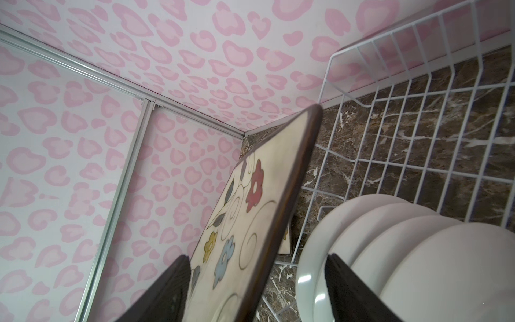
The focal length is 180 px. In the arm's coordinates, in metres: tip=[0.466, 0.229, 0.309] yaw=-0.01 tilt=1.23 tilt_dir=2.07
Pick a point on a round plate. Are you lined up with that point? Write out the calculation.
Round plate: at (358, 206)
Spot straight below the gripper: (368, 266)
Gap right in the picture ≈ -0.005 m
Gap up in the picture ≈ 0.054 m
Picture right, in the arm's axes = (cos(yaw), sin(yaw)) = (cos(-0.01), sin(-0.01)) = (1.000, -0.010)
Picture up, in the arm's axes = (-sin(yaw), cos(yaw)) = (0.010, 1.000)
Move = gap right * picture right + gap up * picture up = -0.005 * (1.000, -0.010) + 0.054 * (0.010, 1.000) = (-0.004, 0.054) m
Goal = tip + move = (0.466, 0.229) + (-0.004, 0.054) = (0.462, 0.283) m
Distance to move = sqrt((-0.004)^2 + 0.054^2) = 0.054 m
Lined up (within 0.02 m)? 0.054 >= 0.02, so no
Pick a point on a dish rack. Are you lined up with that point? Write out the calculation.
Dish rack: at (428, 90)
Spot straight below the gripper: (368, 266)
Gap right in the picture ≈ 0.084 m
Gap up in the picture ≈ 0.245 m
Picture right, in the arm's axes = (cos(yaw), sin(yaw)) = (cos(-0.01), sin(-0.01)) = (1.000, -0.010)
Picture up, in the arm's axes = (-sin(yaw), cos(yaw)) = (0.010, 1.000)
Move = gap right * picture right + gap up * picture up = 0.084 * (1.000, -0.010) + 0.245 * (0.010, 1.000) = (0.086, 0.244) m
Goal = tip + move = (0.466, 0.229) + (0.086, 0.244) = (0.552, 0.473) m
Distance to move = sqrt(0.086^2 + 0.244^2) = 0.259 m
Lined up (within 0.02 m)? 0.259 >= 0.02, so no
